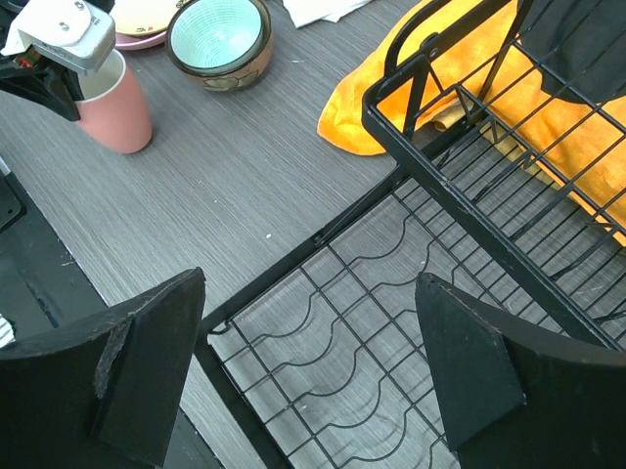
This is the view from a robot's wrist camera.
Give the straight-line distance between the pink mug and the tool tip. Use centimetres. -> 36.4
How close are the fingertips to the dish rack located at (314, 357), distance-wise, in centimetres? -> 25.5
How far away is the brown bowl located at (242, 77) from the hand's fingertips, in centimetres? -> 37.0
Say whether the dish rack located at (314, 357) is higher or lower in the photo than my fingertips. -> lower
